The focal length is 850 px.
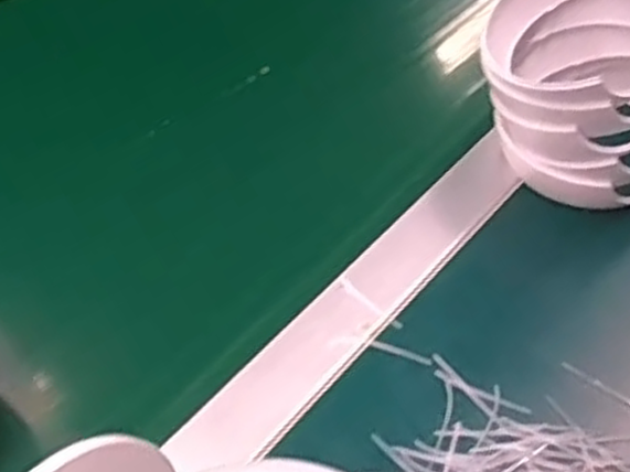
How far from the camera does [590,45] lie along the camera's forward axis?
0.502 metres

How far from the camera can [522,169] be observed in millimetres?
482

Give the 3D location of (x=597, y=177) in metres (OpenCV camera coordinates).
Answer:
(0.157, -0.032, 0.450)

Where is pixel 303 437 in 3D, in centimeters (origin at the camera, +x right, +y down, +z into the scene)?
(-0.2, 9.1, 40.0)

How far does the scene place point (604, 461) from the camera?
36.8 centimetres

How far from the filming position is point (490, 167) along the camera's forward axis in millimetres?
515

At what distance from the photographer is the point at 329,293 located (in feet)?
1.496

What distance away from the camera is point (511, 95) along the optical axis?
0.441 meters

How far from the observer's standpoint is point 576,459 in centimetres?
36.8

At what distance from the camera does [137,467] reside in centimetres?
29.4

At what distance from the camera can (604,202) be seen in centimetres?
45.8
